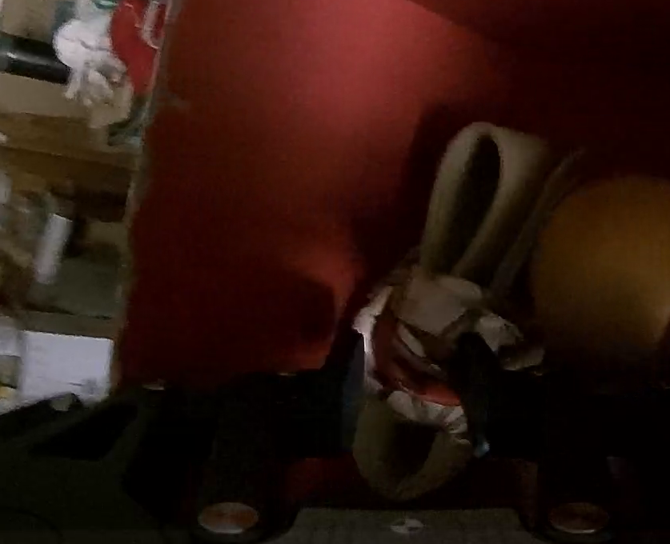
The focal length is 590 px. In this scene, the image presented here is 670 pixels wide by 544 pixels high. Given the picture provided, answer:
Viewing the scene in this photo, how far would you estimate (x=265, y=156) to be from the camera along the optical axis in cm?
16.0

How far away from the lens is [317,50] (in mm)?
157

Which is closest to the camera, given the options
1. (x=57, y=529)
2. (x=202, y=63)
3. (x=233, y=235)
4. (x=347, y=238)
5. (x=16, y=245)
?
(x=57, y=529)

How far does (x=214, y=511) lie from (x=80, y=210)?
235.0cm

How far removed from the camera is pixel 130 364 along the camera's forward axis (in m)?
0.155

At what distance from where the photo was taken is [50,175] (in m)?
2.281

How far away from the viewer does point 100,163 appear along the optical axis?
7.767 feet

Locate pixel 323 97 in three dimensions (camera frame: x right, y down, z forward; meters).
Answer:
(-0.004, -0.049, 0.163)

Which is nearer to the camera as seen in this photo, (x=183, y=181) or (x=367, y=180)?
(x=183, y=181)

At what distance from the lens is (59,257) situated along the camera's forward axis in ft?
6.588

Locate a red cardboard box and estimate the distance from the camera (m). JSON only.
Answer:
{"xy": [329, 62], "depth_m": 0.160}

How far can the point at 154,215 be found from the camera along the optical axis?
148mm

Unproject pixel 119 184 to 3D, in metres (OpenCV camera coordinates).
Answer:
(-0.920, -0.348, 2.406)

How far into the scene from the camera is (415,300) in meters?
0.131

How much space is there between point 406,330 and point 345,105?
0.073 m

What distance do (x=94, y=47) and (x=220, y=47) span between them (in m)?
0.619

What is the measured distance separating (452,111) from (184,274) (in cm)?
10.0

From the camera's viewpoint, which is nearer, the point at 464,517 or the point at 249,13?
the point at 464,517
